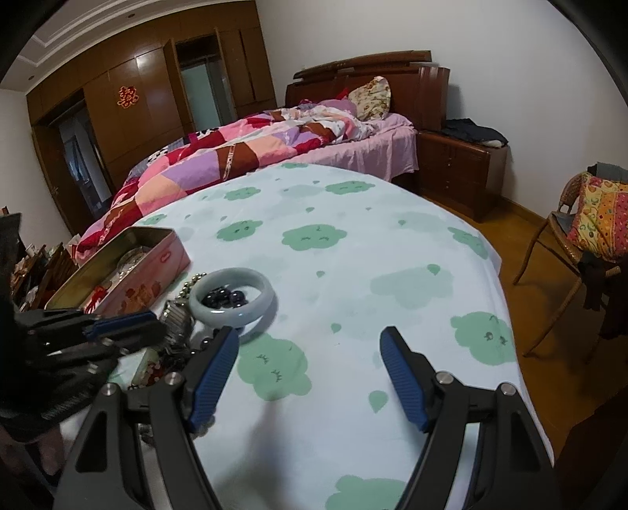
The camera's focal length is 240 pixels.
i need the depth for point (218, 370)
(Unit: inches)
Roughly 3.4 inches
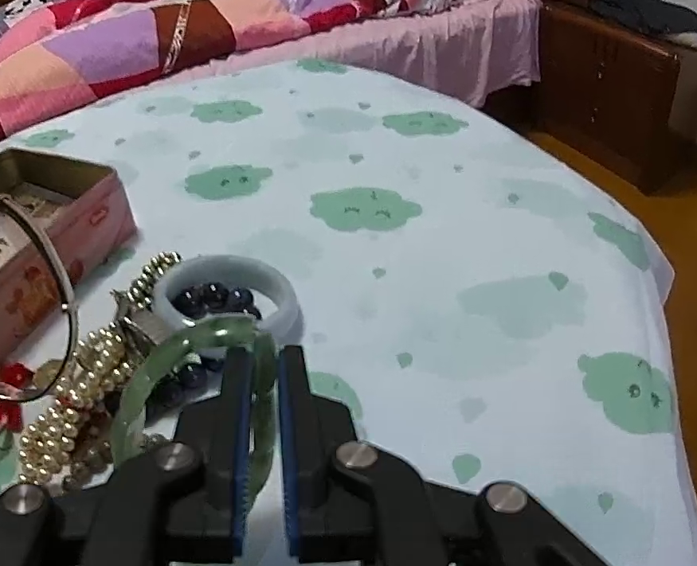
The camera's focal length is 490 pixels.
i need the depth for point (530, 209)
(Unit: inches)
Roughly 11.6 inches
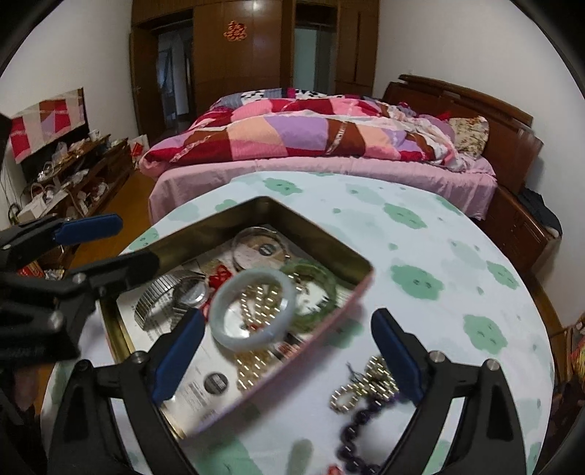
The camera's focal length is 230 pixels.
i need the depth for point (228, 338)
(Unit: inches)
Roughly 5.7 inches
